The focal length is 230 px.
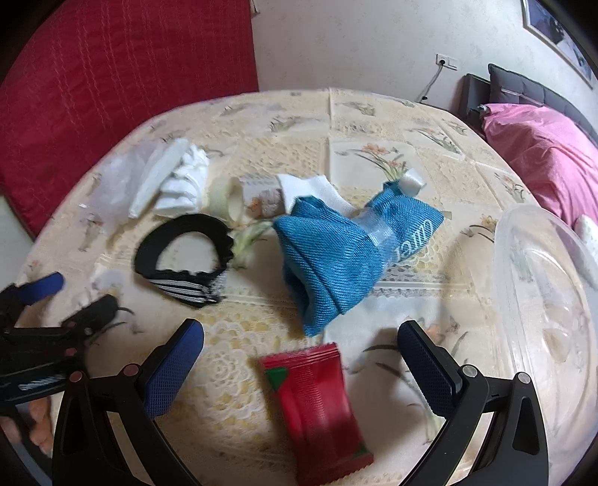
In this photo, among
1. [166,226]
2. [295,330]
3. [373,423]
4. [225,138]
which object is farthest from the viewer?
[225,138]

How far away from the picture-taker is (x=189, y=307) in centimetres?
12.5

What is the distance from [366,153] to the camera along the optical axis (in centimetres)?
22.3

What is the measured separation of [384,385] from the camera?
0.094m

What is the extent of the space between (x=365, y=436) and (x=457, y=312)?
0.291ft

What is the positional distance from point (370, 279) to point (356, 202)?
0.087m

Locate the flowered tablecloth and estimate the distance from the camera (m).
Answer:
[373, 123], 0.279 m

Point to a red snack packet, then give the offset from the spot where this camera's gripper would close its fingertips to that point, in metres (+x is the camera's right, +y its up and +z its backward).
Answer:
[314,407], offset (0.005, -0.030, 0.046)

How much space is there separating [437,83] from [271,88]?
1238 mm

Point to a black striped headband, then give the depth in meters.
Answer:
(186,257), 0.148 meters

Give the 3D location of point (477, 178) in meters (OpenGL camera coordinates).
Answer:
(0.212, 0.089, -0.203)

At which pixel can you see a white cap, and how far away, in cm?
[413,181], 11.6 cm

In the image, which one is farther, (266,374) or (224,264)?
(224,264)

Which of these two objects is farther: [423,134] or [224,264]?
[423,134]

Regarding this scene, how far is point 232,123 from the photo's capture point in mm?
298

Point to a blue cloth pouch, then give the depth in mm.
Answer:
(336, 254), 99 mm

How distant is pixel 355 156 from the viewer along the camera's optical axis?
21.9cm

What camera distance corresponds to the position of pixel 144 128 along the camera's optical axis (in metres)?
0.388

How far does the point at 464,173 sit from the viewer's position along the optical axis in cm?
20.8

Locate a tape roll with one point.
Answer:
(230, 199)

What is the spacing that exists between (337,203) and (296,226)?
0.076 m

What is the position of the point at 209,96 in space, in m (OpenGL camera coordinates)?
(-0.454, 0.794, -0.897)

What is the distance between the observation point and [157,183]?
15.9 centimetres
